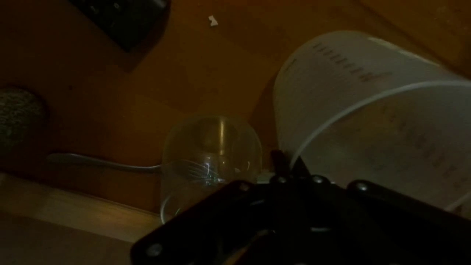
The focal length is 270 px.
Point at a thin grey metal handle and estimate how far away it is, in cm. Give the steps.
Pixel: (57, 157)
Endpoints: (47, 156), (160, 169)
Apparent size = √((160 - 47)² + (169 - 156)²) = 114 px
Actual size ≈ 12.1 cm
Distance from the camera = focal length × actual size / apparent size = 270 × 12.1 / 114 = 28.7 cm
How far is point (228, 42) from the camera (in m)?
0.24
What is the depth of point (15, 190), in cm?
29.4
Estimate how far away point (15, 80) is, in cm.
24.9
